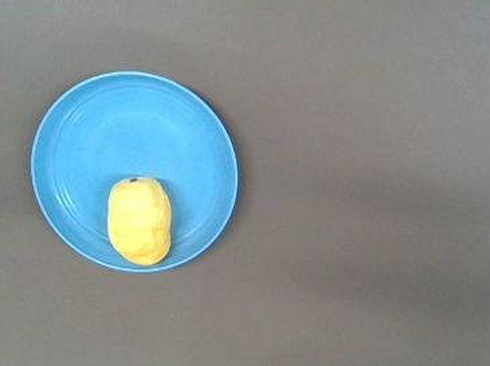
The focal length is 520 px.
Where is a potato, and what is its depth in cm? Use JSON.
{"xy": [138, 224], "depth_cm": 48.3}
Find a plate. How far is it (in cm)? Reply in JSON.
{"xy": [90, 145], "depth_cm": 50.9}
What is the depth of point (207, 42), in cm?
48.8
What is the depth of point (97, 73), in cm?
49.6
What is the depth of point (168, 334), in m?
0.571
